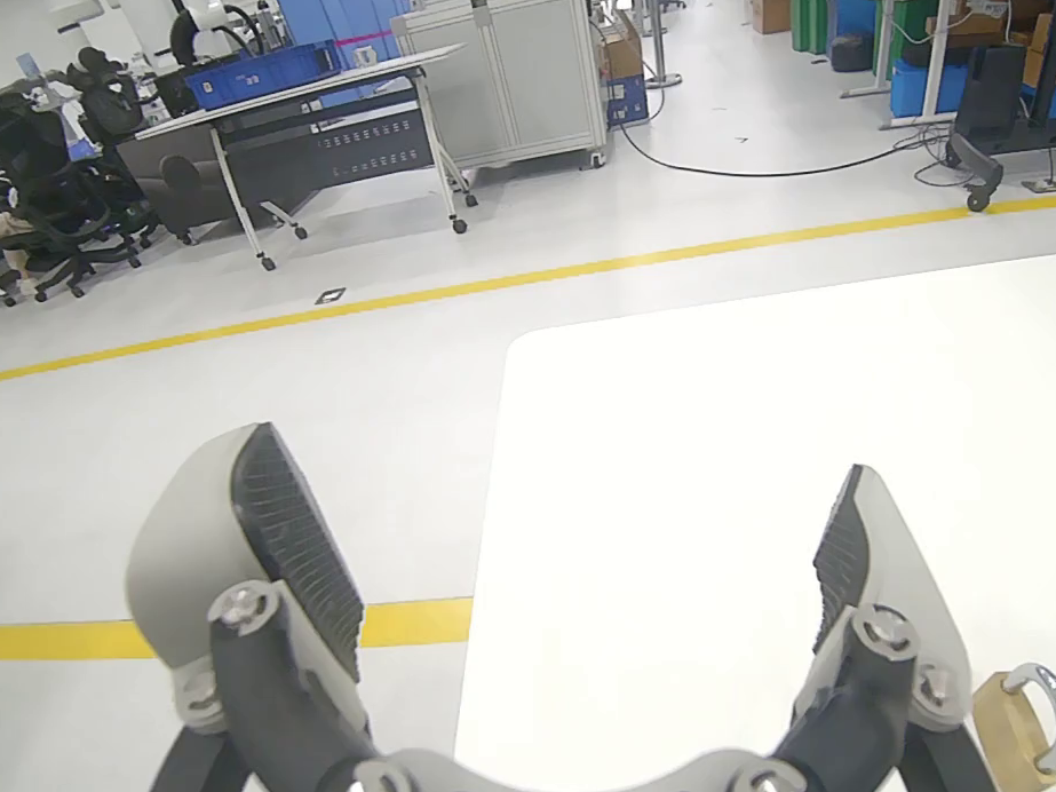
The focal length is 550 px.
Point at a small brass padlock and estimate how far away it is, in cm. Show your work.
Position in the image: (1025, 766)
Edge pixels: (1008, 672), (1050, 786)
Span in pixels = √((1050 − 1008)² + (786 − 672)²) = 121 px
Physical span ≈ 4.5 cm
Depth = focal length × physical span / span in pixels = 550 × 4.5 / 121 = 20.5 cm
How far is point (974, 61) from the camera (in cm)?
193.7
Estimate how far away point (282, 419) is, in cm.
191.5
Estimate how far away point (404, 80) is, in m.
2.738
